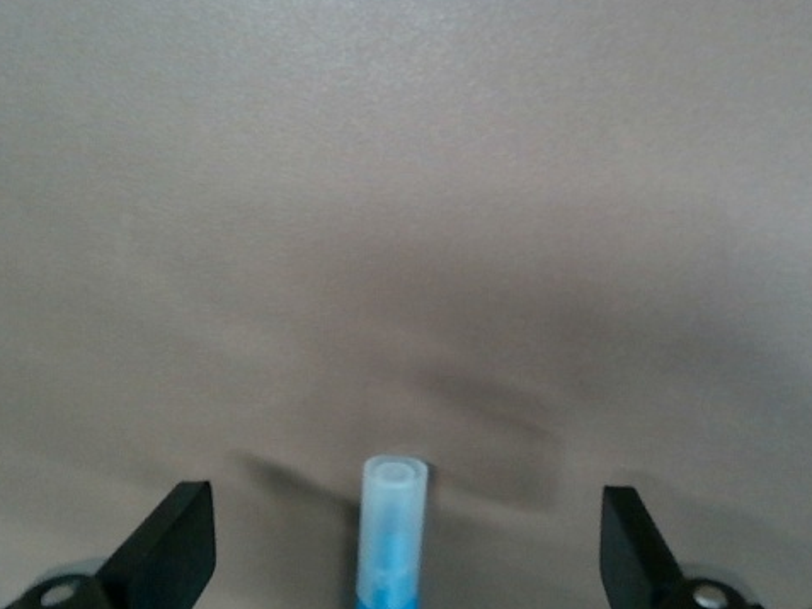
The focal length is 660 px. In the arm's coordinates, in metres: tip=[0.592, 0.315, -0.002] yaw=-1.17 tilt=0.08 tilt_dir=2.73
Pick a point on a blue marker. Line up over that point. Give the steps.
Blue marker: at (395, 480)
Going straight down, the gripper lands at: (415, 502)
Gap right in the image: about -0.005 m
Gap up in the image: about 0.005 m
Image right, in the arm's axes = (cos(yaw), sin(yaw)) = (cos(-1.17), sin(-1.17)) = (0.390, -0.921)
Image up, in the arm's axes = (-sin(yaw), cos(yaw)) = (0.921, 0.390)
Move = gap right * image right + gap up * image up = -0.005 * (0.390, -0.921) + 0.005 * (0.921, 0.390) = (0.003, 0.007) m
New position = tip + move = (0.592, 0.315) + (0.003, 0.007) = (0.595, 0.322) m
Distance to move = sqrt(0.003^2 + 0.007^2) = 0.008 m
Already lined up (within 0.02 m)? 0.008 < 0.02, so yes
